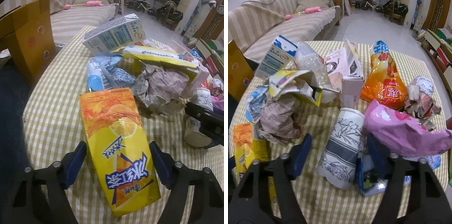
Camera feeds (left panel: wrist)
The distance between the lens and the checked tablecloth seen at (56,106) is 14.7 centimetres.
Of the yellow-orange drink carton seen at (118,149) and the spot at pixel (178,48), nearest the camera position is the yellow-orange drink carton seen at (118,149).
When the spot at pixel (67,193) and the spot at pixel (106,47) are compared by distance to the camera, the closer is the spot at pixel (67,193).
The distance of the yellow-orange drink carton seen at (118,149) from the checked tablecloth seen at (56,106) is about 11.2 centimetres.
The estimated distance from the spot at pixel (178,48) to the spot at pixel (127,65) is 16.0 centimetres.
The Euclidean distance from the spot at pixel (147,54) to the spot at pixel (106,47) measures 9.3 centimetres.
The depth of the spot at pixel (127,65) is 15.6 centimetres.
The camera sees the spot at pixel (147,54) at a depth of 12.9 centimetres.
